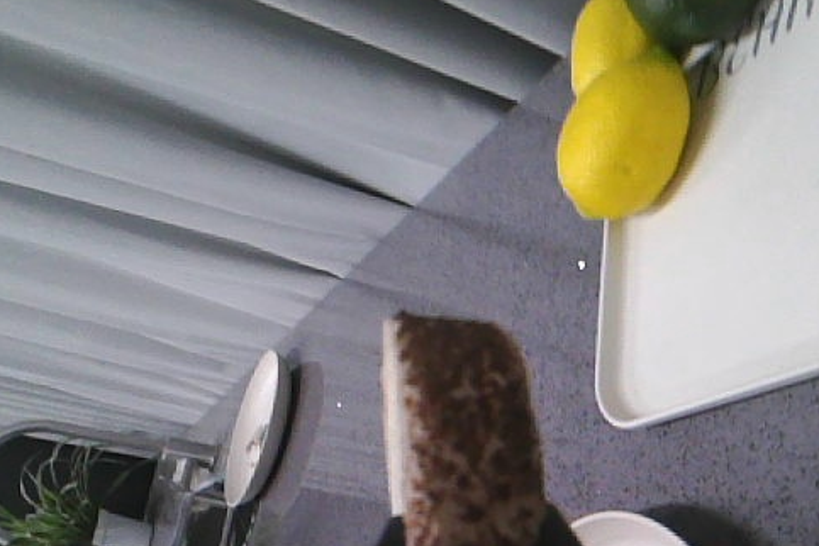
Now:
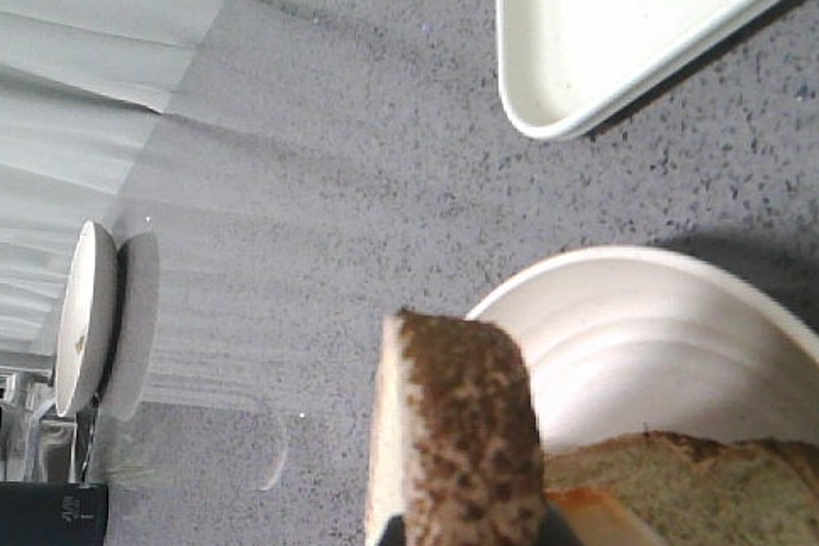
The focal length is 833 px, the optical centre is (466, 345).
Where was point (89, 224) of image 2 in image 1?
[271, 353]
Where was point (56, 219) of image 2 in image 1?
[240, 340]
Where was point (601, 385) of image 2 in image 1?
out of view
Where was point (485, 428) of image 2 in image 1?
moved
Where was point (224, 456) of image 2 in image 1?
out of view
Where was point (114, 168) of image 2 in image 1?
[294, 310]
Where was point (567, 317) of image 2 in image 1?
[621, 541]
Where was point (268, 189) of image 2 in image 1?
hidden
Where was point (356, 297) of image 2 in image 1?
hidden
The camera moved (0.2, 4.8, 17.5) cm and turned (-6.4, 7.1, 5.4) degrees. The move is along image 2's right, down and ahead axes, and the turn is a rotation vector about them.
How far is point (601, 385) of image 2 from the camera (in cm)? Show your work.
Match in image 1: out of view, so can't triangulate
Depth ~ 20.7 cm
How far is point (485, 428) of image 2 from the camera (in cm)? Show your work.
Match in image 1: it moved, so can't triangulate
Depth ~ 10.0 cm
